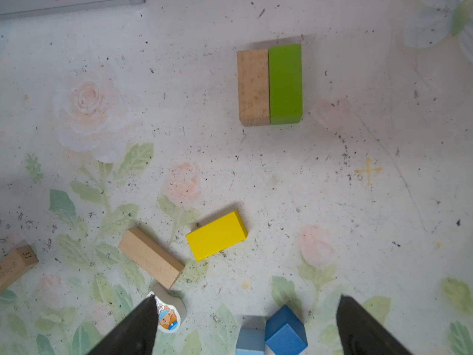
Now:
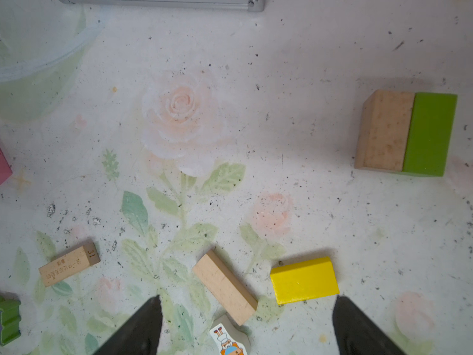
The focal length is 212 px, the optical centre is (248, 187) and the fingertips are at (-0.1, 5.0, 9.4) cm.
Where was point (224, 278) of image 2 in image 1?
[148, 249]
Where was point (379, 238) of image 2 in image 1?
[276, 184]
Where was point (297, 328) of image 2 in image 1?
[222, 281]
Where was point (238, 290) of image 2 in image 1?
[162, 258]
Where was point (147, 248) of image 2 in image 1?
[79, 239]
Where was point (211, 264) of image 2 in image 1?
[135, 239]
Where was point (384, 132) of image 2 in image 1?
[249, 87]
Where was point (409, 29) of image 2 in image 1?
out of view
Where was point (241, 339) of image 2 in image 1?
[173, 302]
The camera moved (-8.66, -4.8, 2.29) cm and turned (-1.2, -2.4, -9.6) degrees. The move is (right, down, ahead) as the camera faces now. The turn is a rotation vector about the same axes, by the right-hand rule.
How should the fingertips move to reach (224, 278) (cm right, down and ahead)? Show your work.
Match in image 1: (148, 249)
Lens distortion: small
Without the rotation = (148, 249) rotated by (1.2, 2.4, 9.6) degrees = (151, 227)
Shift in x = 151 - 224 = -73 px
Pixels from centre = 151 - 248 = -97 px
Depth = (focal length * move right - pixels from centre * move ahead) / shift = (212 * (-8.66) - (-97) * 2.29) / (-73) = (-1835.92 - (-222.13)) / (-73) = -1613.79 / (-73) = 22.1 cm
Right of the camera ~ -2.4 cm
Down from the camera ~ 8.8 cm
From the fingertips = (right, down, depth) - fingertips = (-2.4, 8.8, 22.1) - (-0.1, 5.0, 9.4) = (-2.3, 3.8, 12.7) cm
Would the fingertips close on that exact spot? no
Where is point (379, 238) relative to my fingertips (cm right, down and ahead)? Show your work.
Match in image 1: (276, 184)
Lens distortion: small
Without the rotation = (276, 184) rotated by (1.2, 2.4, 9.6) degrees = (286, 185)
Shift in x = 286 - 379 = -93 px
Pixels from centre = 286 - 248 = 38 px
Depth = (focal length * move right - pixels from centre * move ahead) / shift = (212 * (-8.66) - 38 * 2.29) / (-93) = (-1835.92 - 87.02) / (-93) = -1922.94 / (-93) = 20.7 cm
Right of the camera ~ 12.8 cm
Down from the camera ~ 4.6 cm
From the fingertips = (right, down, depth) - fingertips = (12.8, 4.6, 20.7) - (-0.1, 5.0, 9.4) = (12.9, -0.4, 11.3) cm
Would the fingertips close on that exact spot? no
